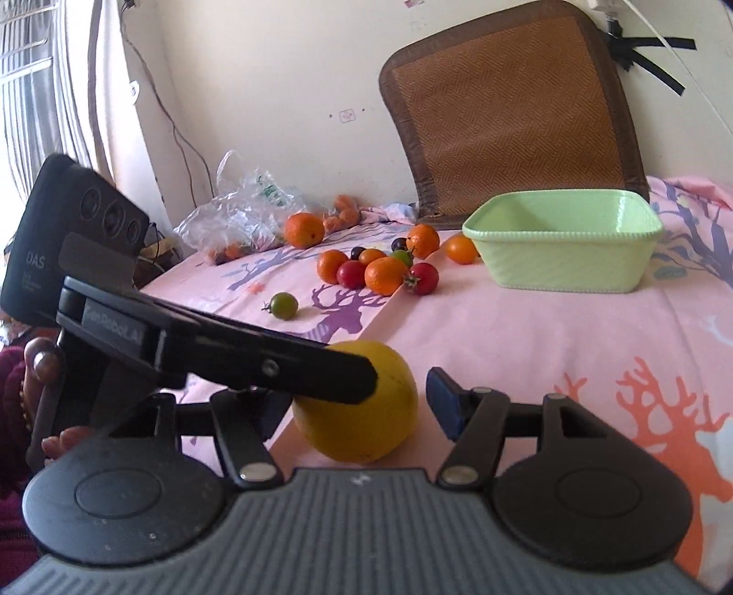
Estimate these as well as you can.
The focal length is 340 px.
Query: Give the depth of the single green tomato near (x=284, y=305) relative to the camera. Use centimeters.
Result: 33.0 centimeters
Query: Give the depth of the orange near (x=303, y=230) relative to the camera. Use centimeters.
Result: 54.9 centimeters
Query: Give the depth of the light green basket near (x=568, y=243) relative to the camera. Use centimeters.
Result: 20.7 centimeters
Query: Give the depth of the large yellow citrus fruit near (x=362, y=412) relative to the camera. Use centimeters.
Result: 12.0 centimeters
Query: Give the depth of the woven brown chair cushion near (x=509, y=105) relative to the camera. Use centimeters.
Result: 42.4 centimeters
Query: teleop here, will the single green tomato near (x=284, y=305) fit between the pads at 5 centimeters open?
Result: Yes
